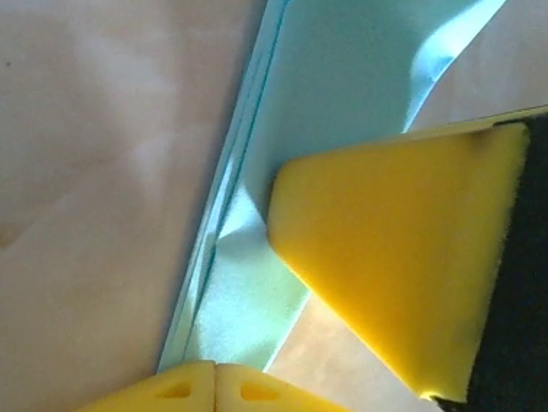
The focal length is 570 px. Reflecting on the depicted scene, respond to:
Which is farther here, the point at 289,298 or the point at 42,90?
the point at 289,298

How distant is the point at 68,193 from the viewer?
0.07 m

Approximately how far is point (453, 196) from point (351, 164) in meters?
0.02

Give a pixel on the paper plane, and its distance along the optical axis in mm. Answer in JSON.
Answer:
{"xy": [395, 6], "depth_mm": 106}

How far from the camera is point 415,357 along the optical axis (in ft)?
0.22

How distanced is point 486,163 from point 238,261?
44 millimetres

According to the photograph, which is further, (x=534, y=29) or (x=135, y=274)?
(x=534, y=29)

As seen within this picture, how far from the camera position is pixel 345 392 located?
0.12 m

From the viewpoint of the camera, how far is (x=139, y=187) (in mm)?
81

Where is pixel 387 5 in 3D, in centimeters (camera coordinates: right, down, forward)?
(2.0, -3.6, 10.5)

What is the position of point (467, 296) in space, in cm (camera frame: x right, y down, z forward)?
(2.1, 1.0, 6.4)

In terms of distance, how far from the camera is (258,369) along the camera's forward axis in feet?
0.33

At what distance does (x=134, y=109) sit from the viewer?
7.8 cm

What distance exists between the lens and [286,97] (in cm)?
9.4

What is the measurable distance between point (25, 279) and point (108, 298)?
1.3 centimetres

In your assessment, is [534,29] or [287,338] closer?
[287,338]

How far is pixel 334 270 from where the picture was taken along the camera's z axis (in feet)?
0.26

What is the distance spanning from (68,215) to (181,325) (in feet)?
0.09
